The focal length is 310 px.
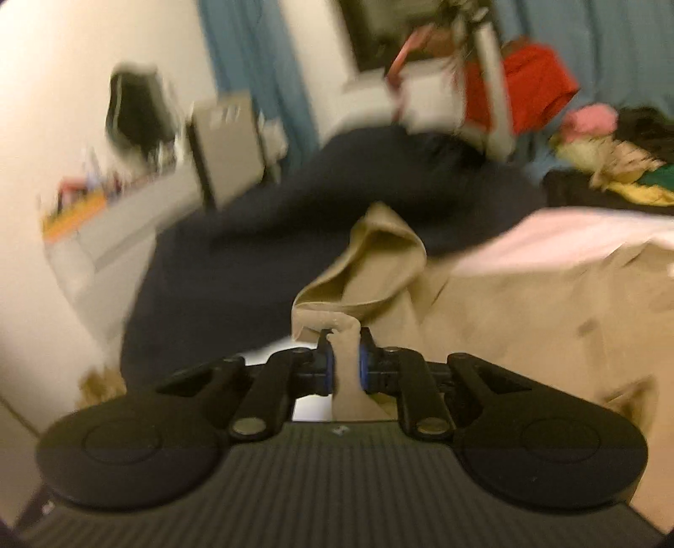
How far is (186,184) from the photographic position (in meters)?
1.000

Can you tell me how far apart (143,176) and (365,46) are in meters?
1.183

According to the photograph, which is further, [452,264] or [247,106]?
[247,106]

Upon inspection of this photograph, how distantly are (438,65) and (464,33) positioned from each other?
22.89 inches

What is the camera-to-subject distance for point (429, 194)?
268mm

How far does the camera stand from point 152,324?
0.296 metres

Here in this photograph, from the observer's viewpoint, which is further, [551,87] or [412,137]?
[551,87]

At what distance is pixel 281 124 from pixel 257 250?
4.620 feet

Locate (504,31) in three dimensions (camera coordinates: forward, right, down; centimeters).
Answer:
(79.6, 59.3, -83.8)

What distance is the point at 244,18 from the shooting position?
3.862ft

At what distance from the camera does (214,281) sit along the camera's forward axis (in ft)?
0.906

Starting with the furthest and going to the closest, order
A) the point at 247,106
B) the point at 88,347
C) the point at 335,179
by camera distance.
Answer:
the point at 247,106 > the point at 88,347 > the point at 335,179

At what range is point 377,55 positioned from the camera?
50.43 inches

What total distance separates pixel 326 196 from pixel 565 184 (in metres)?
0.865

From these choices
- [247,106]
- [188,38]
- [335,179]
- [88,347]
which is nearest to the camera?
[335,179]

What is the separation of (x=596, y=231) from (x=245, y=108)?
116.9 cm

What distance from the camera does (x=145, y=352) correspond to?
0.289 meters

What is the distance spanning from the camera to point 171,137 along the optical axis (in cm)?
125.0

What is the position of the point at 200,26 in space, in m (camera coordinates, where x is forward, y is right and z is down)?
(1.264, -0.804, -1.329)

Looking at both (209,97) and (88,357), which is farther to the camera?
(209,97)

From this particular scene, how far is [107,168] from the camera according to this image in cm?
97.3

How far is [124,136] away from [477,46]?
1327 mm

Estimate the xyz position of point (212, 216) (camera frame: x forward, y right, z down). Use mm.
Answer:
(301, -133, -46)
